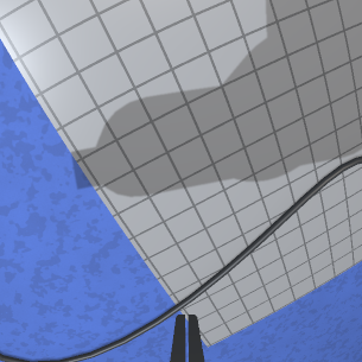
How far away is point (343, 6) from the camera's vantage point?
170mm

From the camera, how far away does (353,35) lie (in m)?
0.180

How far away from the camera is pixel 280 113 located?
0.192m

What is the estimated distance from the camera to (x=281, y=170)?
21.0cm

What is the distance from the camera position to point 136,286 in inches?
8.82

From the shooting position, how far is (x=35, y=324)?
0.218m

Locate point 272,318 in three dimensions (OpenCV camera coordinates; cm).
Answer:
(6.9, 10.5, 28.1)

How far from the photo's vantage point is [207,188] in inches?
7.95

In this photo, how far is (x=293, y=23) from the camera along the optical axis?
0.169 meters

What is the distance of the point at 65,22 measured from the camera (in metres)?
0.143

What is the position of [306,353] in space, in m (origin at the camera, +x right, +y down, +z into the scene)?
(0.117, 0.160, 0.330)
